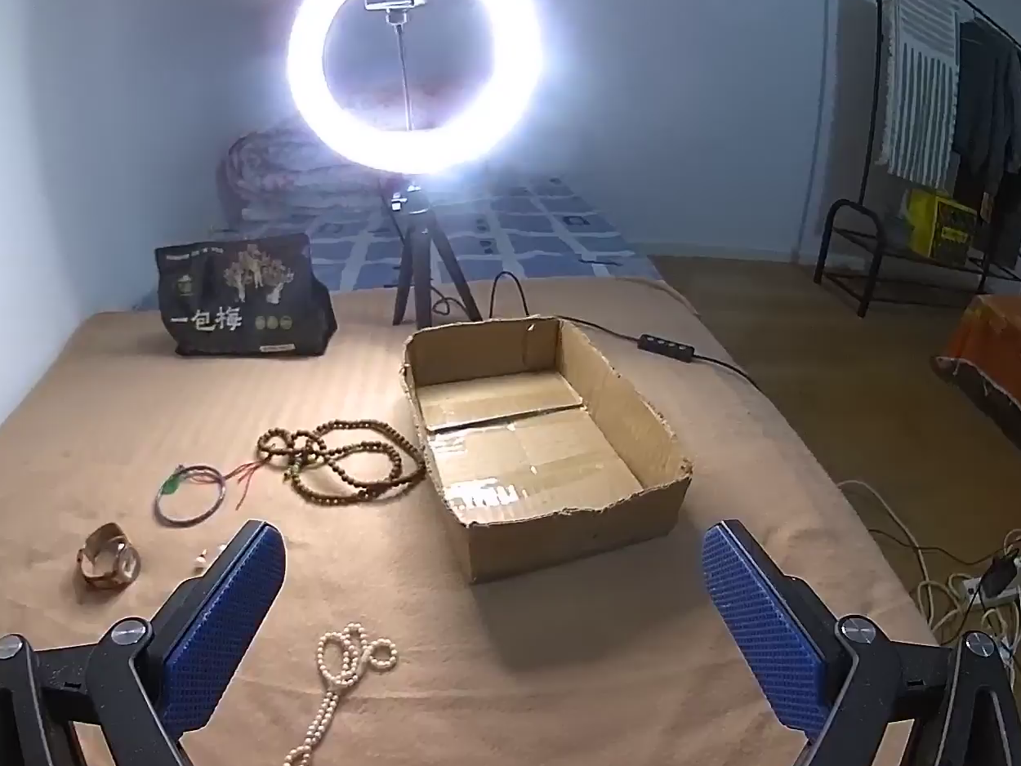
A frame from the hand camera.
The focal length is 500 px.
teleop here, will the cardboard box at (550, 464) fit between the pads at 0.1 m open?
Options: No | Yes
No

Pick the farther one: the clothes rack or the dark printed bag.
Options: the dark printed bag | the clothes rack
the clothes rack

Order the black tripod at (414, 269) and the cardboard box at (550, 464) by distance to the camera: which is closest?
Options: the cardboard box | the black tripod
the cardboard box

